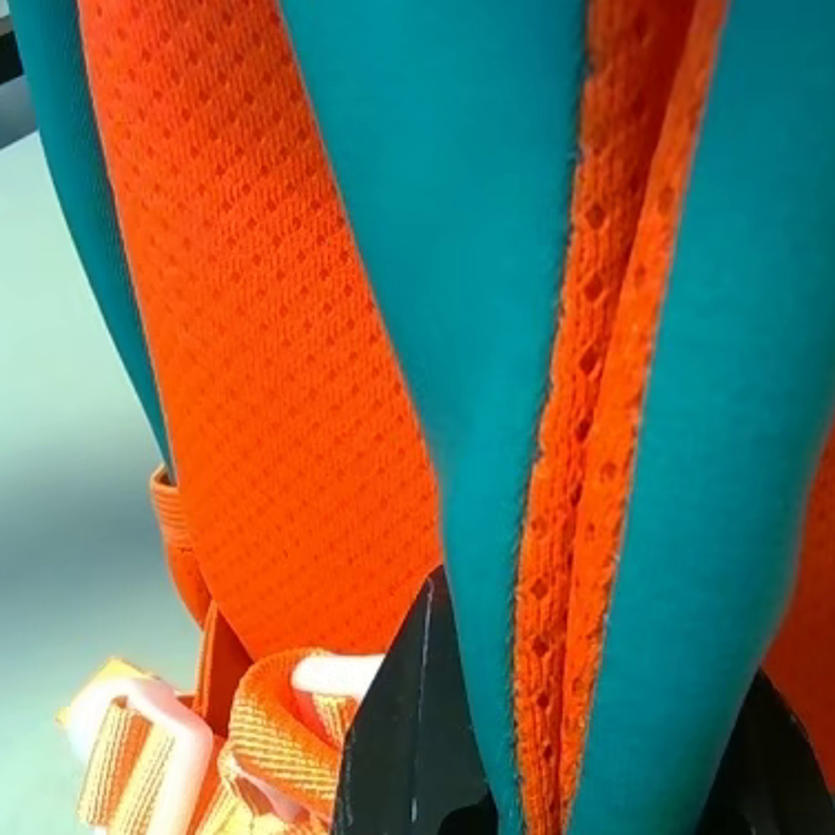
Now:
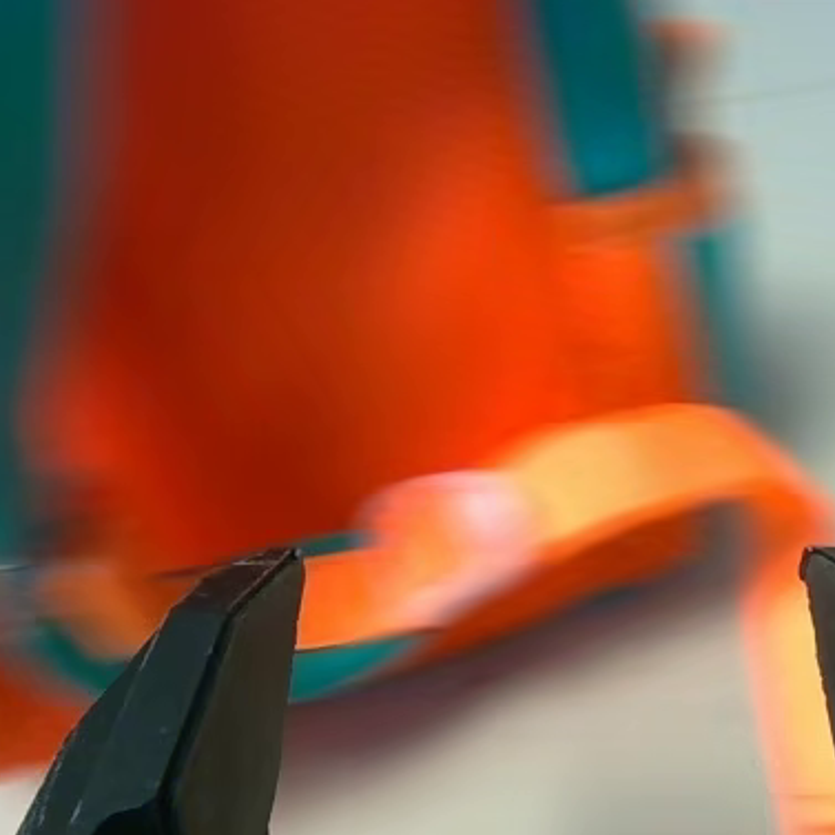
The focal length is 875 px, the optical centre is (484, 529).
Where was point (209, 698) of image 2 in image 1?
on the gripper
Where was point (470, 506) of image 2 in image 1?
out of view
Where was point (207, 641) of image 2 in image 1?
on the gripper
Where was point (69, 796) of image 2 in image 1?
on the gripper
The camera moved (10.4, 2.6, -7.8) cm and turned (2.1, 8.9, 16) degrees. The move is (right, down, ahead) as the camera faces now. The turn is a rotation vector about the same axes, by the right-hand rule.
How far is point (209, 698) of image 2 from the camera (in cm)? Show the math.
Same point in image 1: it moves with the camera, so can't triangulate
Depth ≈ 8.7 cm
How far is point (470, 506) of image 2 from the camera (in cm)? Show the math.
Same point in image 1: out of view, so can't triangulate
Depth ≈ 20.6 cm
